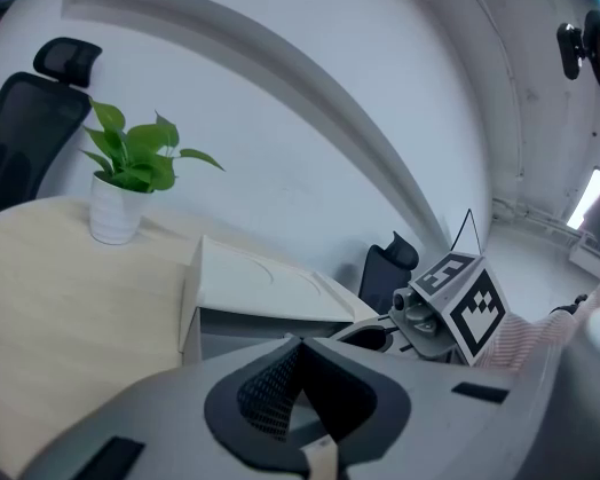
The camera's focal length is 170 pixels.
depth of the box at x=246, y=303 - 0.171 m
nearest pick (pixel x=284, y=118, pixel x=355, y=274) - pixel x=284, y=118
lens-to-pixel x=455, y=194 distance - 1.263 m
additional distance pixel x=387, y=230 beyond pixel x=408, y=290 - 1.028 m
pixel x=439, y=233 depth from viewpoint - 1.372 m
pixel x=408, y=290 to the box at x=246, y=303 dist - 0.171 m
